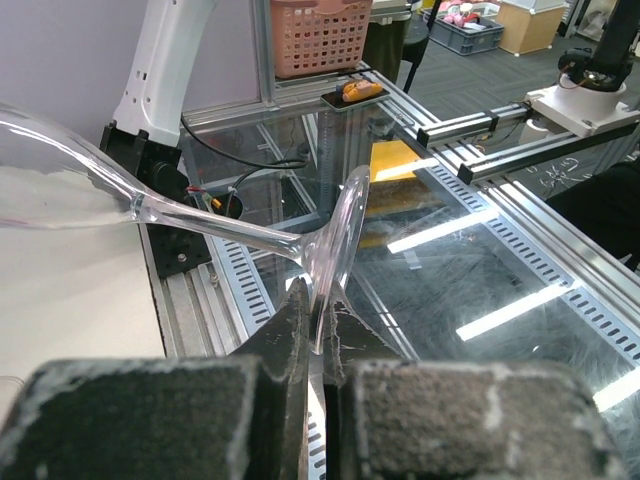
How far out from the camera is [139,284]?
0.493 meters

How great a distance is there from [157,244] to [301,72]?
0.564 meters

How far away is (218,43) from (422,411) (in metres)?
0.812

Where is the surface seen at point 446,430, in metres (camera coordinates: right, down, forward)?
(0.010, 0.015, 0.031)

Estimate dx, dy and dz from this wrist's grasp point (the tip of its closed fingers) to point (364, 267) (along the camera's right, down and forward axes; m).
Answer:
(0.057, 0.017, 0.370)

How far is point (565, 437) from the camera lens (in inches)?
1.19

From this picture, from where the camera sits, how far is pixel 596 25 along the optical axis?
3.404 metres

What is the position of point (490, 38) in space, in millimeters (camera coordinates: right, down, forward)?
(1441, -1740, 3315)

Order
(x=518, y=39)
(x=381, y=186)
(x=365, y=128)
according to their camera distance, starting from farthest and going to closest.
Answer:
1. (x=518, y=39)
2. (x=365, y=128)
3. (x=381, y=186)

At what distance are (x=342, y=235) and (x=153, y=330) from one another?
38.3 cm

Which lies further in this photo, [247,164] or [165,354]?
[247,164]

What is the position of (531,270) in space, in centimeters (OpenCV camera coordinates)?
(28.3, 4.1, 52.5)

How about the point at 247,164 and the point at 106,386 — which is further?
the point at 247,164

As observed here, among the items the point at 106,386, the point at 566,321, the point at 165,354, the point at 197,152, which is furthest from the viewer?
the point at 197,152

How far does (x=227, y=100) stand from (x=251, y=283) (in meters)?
0.475

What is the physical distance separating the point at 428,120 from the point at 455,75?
2.497m

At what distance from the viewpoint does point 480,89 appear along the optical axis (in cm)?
277.9

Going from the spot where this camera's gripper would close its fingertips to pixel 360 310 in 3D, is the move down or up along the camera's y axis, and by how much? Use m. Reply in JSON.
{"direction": "down", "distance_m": 0.066}

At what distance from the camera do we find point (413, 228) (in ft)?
1.883

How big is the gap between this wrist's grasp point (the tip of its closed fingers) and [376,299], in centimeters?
34.7

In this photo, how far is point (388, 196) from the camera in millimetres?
622

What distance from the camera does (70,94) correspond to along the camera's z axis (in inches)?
26.16

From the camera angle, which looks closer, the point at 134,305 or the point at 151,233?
the point at 134,305

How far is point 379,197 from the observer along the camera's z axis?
0.619 metres

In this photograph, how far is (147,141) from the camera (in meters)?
0.435

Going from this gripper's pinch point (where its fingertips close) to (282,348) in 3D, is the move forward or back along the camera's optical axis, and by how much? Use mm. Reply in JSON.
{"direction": "back", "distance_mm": 65}

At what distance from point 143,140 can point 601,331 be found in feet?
1.902
